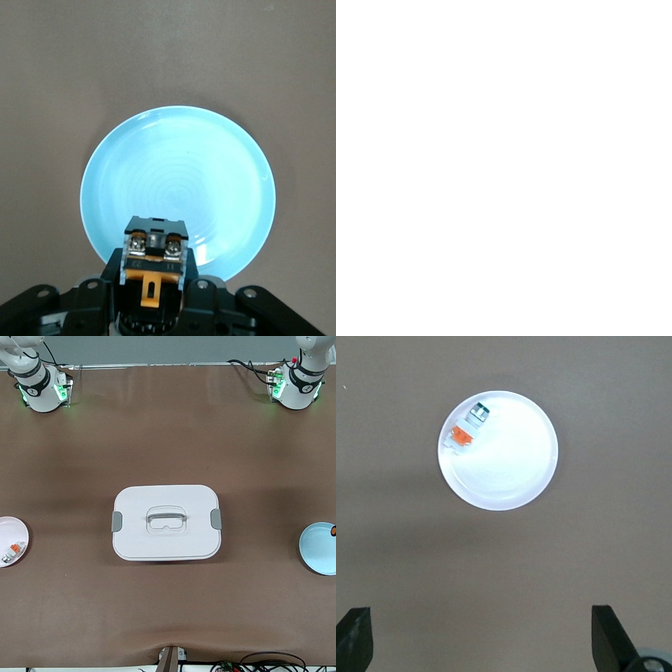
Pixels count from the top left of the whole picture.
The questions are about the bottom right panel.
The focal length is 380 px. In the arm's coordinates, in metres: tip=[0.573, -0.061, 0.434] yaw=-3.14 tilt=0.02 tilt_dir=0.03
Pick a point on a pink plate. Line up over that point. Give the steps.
Pink plate: at (518, 472)
Spot straight below the gripper: (501, 483)
Error right in the image ≈ 0.026 m
Error up in the image ≈ 0.017 m
Image right, in the arm's axes = (cos(yaw), sin(yaw)) = (cos(-3.14), sin(-3.14)) = (-1.000, -0.002)
Image up, in the arm's axes = (-sin(yaw), cos(yaw)) = (0.002, -1.000)
Move = error right × image right + error up × image up = 0.026 × (-1.000, -0.002) + 0.017 × (0.002, -1.000) = (-0.026, -0.017) m
New position = tip + move = (0.573, -0.061) + (-0.026, -0.017) = (0.547, -0.078) m
Distance to move = √((-0.026)² + (-0.017)²) = 0.031 m
Lined up to begin with (within 0.02 m)? 0.031 ≥ 0.02, so no
